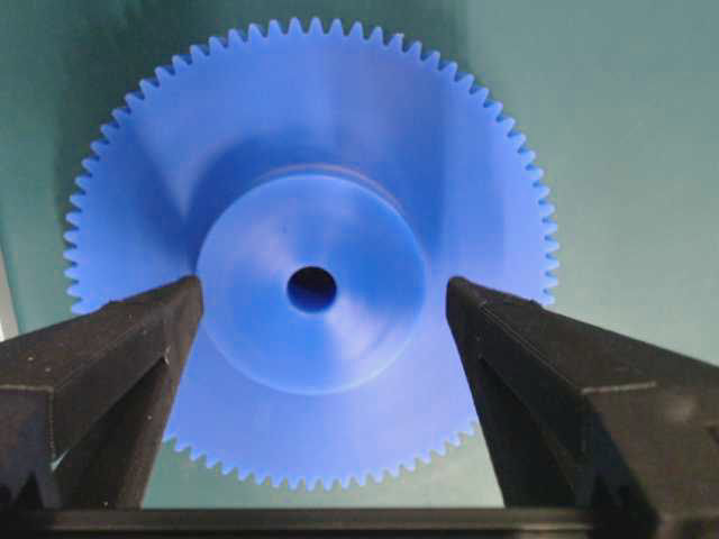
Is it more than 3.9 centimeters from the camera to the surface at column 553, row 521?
yes

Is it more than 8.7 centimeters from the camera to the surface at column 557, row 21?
yes

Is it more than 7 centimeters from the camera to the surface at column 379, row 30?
yes

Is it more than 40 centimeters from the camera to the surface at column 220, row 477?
no

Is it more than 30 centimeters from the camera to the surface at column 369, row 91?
no

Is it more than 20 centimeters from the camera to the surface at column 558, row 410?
no

